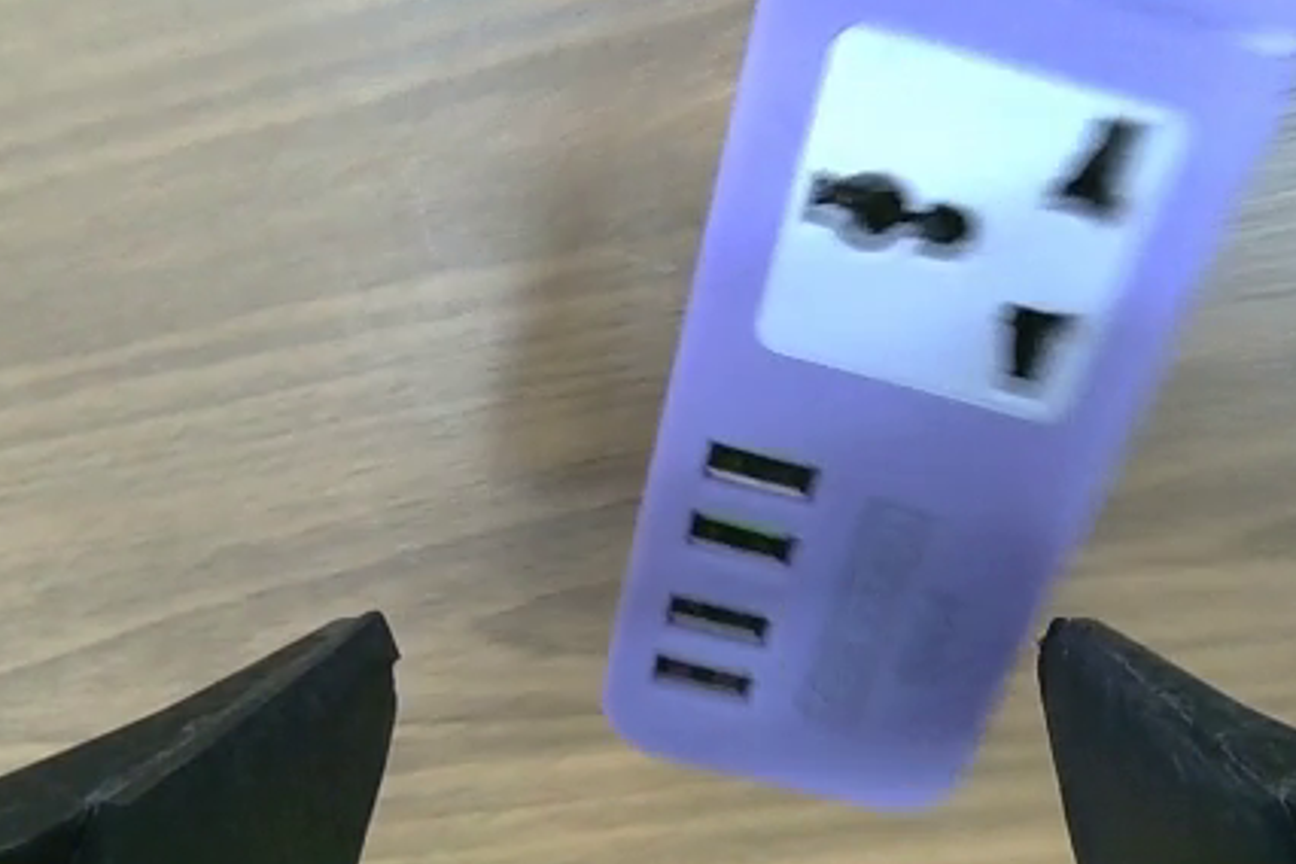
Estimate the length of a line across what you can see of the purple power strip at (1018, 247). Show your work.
Physical size ≈ 4.9 cm
Endpoints: (735, 116), (1179, 322)
Size in the image = √((1179 - 735)² + (322 - 116)²) = 489 px
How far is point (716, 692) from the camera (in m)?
0.15
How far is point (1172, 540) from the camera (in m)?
0.17
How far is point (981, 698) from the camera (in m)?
0.15
